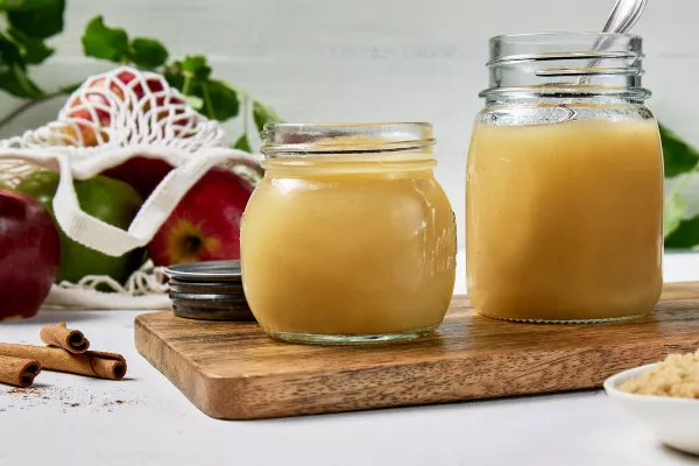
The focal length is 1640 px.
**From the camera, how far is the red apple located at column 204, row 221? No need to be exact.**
Around 87 cm.

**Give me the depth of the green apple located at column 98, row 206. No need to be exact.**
Around 86 cm.

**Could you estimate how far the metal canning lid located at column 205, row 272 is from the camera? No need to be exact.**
Around 74 cm.

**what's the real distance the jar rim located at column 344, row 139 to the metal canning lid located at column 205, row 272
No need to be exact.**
Around 12 cm.

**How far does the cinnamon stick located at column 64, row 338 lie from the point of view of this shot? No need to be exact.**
Around 66 cm.

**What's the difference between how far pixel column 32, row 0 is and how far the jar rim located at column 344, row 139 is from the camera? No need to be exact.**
Around 40 cm.

